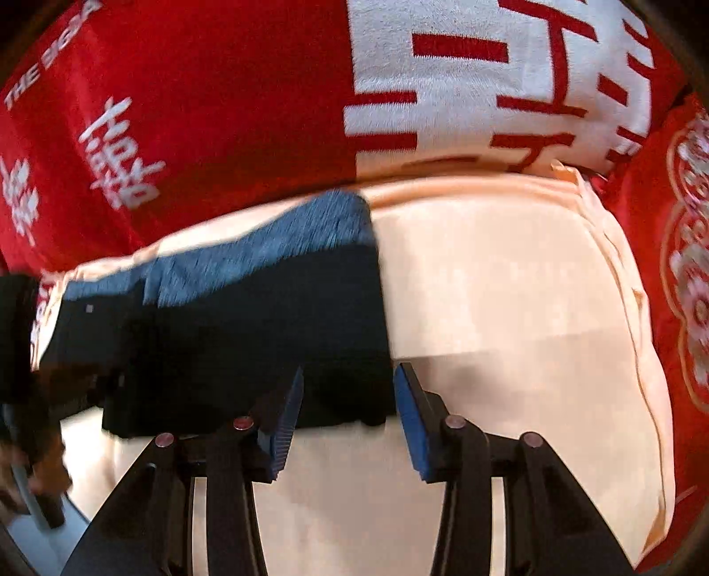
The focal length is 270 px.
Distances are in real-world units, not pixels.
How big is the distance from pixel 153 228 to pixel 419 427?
372mm

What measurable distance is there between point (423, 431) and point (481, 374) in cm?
11.9

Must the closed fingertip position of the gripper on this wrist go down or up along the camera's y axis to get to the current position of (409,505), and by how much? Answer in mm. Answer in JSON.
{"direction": "down", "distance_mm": 105}

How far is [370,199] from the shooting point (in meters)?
0.233

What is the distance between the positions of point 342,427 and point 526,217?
0.240m

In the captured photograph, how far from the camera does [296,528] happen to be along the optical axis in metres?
0.149

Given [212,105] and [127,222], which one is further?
[127,222]

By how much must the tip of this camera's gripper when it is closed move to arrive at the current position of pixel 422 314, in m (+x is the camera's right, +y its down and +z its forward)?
(0.055, -0.026, 0.066)

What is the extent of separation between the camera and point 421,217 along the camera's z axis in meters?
0.225

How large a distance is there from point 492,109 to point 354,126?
119 mm

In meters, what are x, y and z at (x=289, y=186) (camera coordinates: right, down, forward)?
(-0.055, -0.110, 0.243)

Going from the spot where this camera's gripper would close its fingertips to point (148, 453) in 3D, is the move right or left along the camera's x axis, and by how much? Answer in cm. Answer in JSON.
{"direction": "left", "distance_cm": 6.1}

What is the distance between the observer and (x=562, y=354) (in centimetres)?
15.7

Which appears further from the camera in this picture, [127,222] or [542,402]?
[127,222]

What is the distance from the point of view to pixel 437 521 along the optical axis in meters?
0.134

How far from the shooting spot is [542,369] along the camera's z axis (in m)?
0.158

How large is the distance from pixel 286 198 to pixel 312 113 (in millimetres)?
100

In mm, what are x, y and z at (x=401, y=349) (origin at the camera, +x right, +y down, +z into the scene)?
(39, 35, 189)

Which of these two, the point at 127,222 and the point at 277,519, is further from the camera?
the point at 127,222

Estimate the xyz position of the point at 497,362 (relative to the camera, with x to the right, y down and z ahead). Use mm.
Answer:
(108, 44, 169)

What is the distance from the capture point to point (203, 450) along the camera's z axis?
0.065m

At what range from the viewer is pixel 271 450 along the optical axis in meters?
0.068

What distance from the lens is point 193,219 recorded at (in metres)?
0.276

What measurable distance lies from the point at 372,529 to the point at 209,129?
340 millimetres

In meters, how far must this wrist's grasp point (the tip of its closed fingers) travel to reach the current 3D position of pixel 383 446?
0.076
